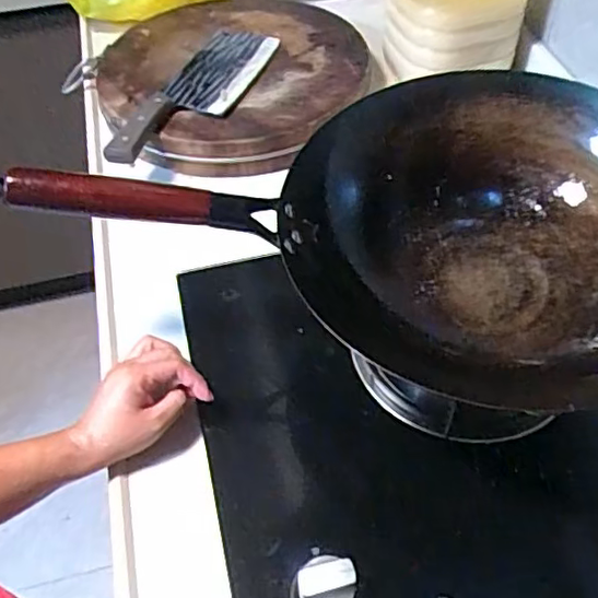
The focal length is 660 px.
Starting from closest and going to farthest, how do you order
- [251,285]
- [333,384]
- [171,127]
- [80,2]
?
[333,384] → [251,285] → [171,127] → [80,2]

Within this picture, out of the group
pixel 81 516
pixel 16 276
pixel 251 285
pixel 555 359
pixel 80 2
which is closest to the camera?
pixel 555 359

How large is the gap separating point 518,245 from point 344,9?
618mm

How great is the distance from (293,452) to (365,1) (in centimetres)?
77.8

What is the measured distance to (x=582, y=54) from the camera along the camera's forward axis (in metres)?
0.79

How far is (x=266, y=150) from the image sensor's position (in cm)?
74.7

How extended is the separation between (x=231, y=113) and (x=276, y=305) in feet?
0.91

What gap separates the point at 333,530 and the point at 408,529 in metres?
0.06

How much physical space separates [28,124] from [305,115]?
0.75m

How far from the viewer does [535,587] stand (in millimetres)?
479

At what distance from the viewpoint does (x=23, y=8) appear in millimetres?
1129

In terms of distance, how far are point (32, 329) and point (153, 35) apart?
1189mm

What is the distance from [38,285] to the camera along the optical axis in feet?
5.72

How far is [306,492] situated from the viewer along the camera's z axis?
0.53 meters

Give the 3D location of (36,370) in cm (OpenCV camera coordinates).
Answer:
(-73.7, 19.9, 187.4)

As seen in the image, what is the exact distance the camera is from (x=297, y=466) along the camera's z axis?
544 mm

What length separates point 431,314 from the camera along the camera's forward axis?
55.7 centimetres

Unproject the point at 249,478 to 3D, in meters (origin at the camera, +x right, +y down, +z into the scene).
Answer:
(-0.040, 0.144, 0.538)

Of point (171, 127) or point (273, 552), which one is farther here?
point (171, 127)

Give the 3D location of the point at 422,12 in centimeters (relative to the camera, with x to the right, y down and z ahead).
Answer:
(15.3, -35.5, 81.1)

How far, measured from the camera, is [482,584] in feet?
1.57

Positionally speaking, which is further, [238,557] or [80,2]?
[80,2]

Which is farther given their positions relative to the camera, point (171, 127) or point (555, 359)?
point (171, 127)
